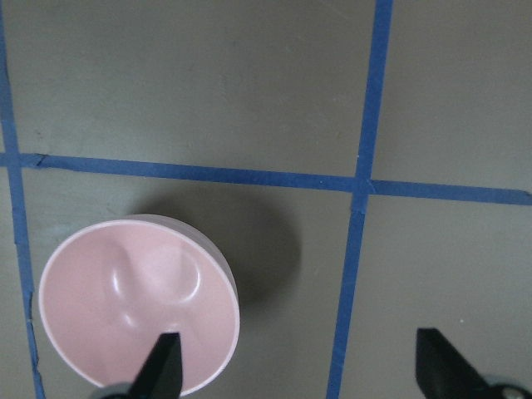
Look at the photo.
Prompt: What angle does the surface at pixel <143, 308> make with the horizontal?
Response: Roughly 27 deg

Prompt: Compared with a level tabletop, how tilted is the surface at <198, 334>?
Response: Roughly 56 deg

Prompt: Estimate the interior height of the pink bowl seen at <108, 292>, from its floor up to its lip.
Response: Roughly 2.1 in

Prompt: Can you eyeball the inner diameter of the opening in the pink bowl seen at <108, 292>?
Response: Roughly 4.5 in

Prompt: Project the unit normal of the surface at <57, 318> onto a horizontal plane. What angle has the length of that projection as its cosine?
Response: Roughly 20 deg

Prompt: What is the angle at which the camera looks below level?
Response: Roughly 73 deg

